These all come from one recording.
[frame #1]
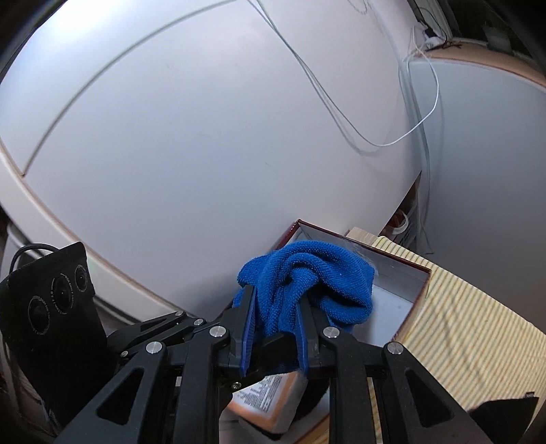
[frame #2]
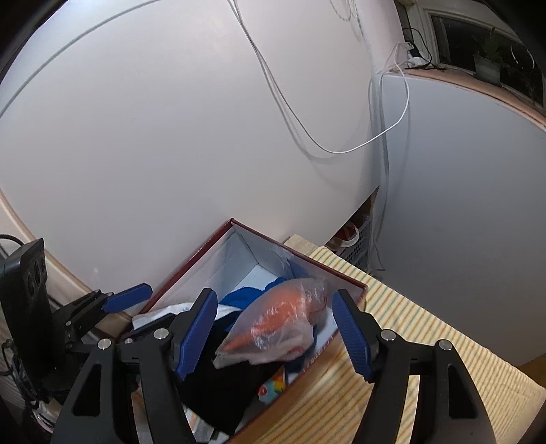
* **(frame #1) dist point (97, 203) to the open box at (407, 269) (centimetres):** 31.0
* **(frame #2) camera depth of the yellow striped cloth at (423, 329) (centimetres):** 18.8
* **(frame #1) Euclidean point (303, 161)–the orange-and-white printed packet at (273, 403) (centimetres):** 29.3
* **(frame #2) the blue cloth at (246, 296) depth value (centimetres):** 25.3
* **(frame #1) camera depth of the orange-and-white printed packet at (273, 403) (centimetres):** 17.4
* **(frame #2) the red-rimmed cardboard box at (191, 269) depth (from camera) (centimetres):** 24.6
